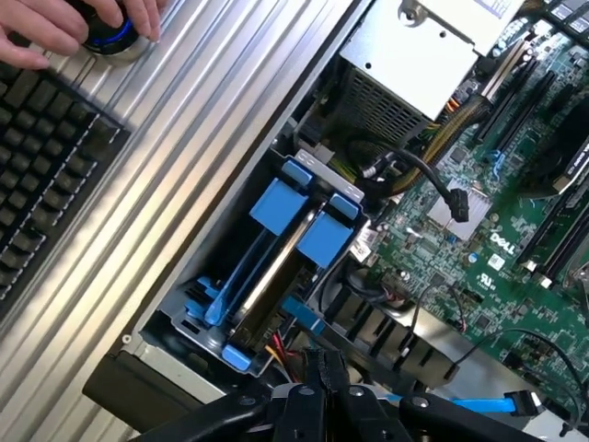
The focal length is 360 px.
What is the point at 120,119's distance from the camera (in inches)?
14.28

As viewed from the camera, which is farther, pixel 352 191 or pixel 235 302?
pixel 235 302

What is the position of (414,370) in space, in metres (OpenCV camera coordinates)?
(0.089, 0.108, 0.266)

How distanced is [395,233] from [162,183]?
23.5 cm

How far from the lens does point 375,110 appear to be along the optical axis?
0.225 meters

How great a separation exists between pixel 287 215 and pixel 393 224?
16.8 cm

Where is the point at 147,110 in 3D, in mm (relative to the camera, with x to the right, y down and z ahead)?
(-147, -116, 363)

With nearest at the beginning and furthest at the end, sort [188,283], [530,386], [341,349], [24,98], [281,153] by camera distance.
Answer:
[341,349] < [281,153] < [188,283] < [24,98] < [530,386]

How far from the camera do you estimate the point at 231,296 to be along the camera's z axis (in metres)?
0.234

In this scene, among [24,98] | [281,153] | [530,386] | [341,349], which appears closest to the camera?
[341,349]

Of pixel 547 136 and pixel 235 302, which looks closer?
pixel 235 302

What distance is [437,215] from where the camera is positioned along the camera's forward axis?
0.332m

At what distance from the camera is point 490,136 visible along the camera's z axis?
0.340m

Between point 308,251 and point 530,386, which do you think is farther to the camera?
point 530,386

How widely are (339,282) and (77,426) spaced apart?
1.006 feet

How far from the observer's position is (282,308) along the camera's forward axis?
19.8 cm

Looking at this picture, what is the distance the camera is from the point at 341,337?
0.648ft

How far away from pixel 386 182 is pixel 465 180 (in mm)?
116

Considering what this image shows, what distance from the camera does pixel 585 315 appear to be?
307mm

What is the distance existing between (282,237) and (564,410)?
1.150ft

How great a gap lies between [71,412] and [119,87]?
0.335 meters

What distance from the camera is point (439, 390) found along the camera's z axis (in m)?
0.353

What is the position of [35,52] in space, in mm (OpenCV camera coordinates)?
(-208, -139, 289)
